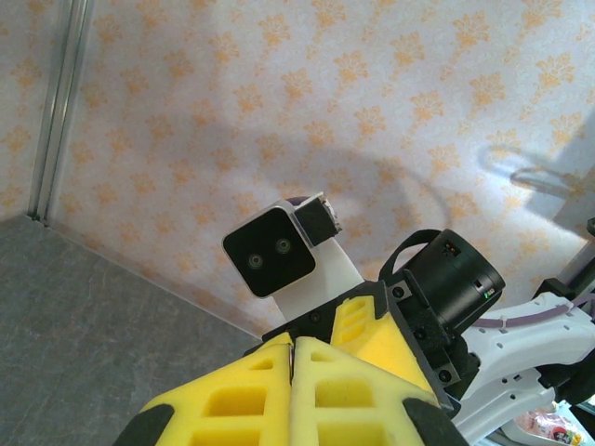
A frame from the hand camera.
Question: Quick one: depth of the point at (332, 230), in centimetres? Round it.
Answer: 20 cm

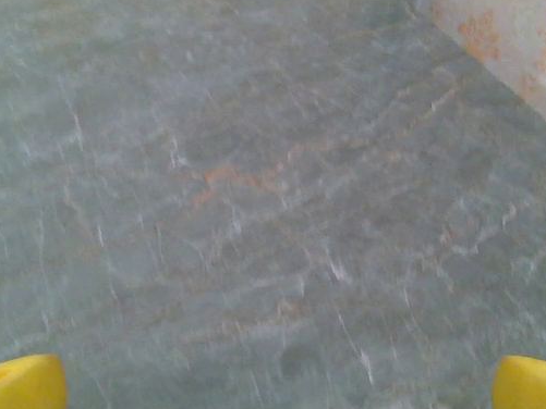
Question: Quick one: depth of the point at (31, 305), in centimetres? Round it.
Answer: 17 cm

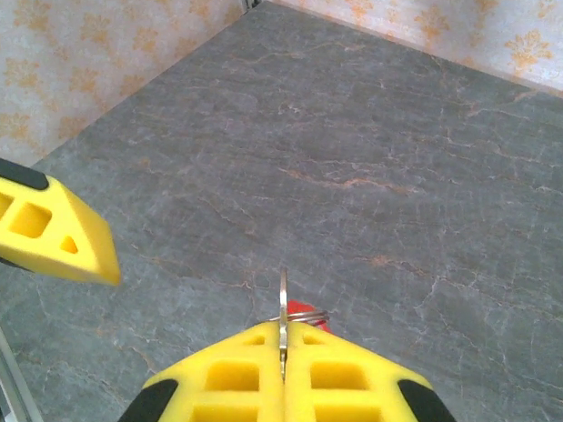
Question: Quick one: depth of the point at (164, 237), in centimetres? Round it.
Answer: 47 cm

